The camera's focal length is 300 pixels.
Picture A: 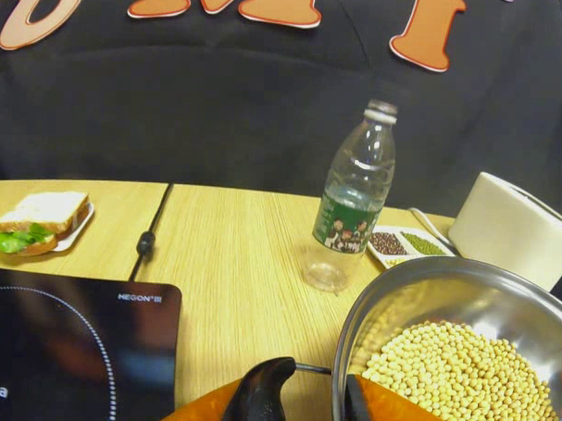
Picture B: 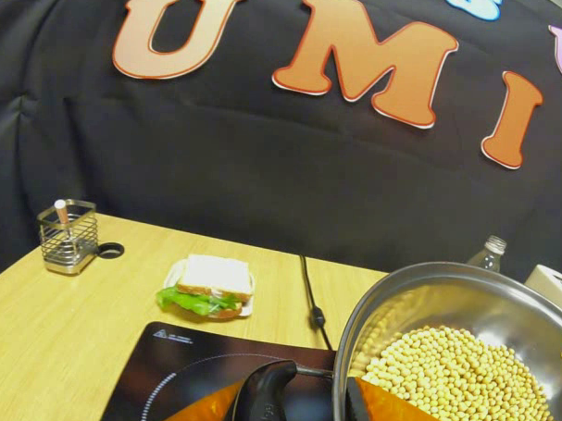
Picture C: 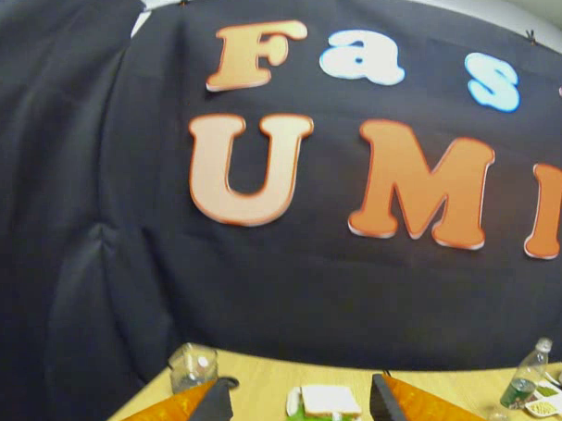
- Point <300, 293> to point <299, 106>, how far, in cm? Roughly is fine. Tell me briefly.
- It's about 56 cm.
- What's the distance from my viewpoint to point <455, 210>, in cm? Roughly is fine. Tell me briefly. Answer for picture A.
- About 70 cm.
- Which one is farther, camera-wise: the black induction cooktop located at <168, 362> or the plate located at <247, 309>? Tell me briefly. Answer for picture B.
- the plate
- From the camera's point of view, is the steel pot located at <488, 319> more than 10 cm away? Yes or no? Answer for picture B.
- yes
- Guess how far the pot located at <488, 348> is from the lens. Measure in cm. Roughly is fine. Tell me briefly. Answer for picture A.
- Maybe 16 cm.
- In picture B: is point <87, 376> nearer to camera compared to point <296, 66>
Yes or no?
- yes
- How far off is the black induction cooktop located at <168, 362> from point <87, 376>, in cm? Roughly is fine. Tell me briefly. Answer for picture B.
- Close to 11 cm.
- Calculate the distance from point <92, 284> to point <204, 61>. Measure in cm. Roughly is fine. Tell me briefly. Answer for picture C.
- Close to 85 cm.
